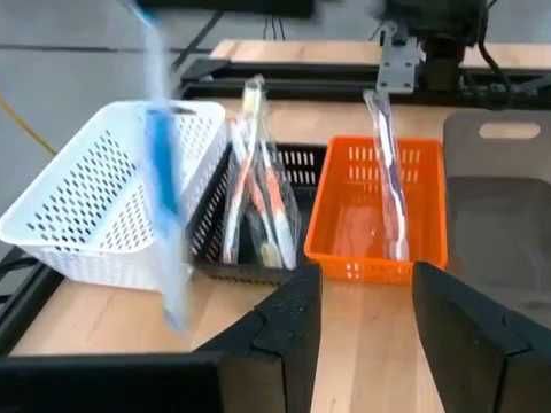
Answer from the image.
For the black basket located at column 218, row 230 to get to the white basket located at column 110, row 188, it must be dragged across the image to the left.
Which way the black basket located at column 218, row 230 moves to reach the orange basket located at column 355, row 224, left or right in the image: right.
